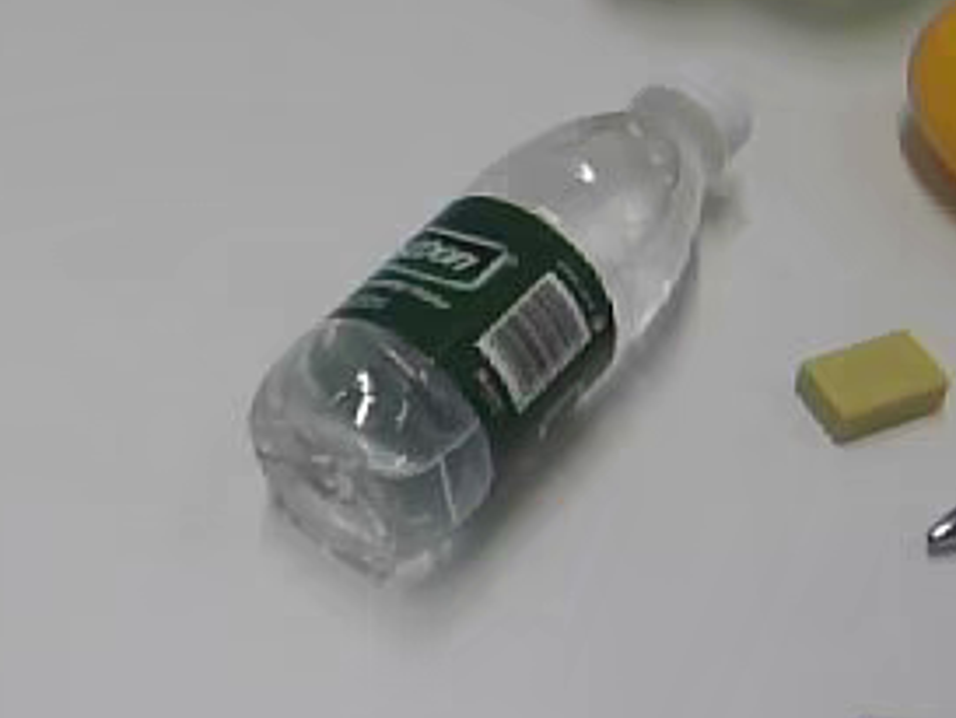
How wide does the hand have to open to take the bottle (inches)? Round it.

2 in

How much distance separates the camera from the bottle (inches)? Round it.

16 in

